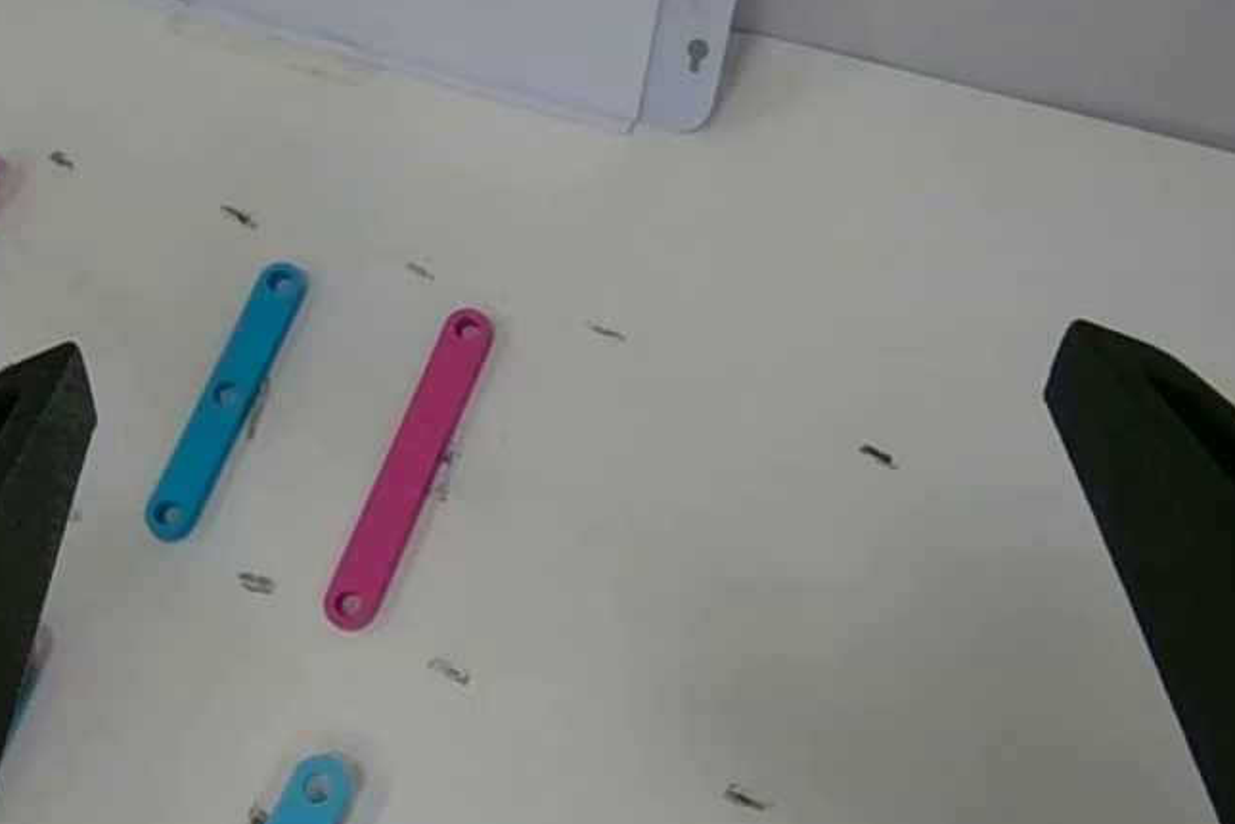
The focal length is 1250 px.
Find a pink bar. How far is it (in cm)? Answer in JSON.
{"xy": [366, 568], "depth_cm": 43.5}
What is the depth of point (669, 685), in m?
0.411
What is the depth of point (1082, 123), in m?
0.481
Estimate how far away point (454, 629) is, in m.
0.429
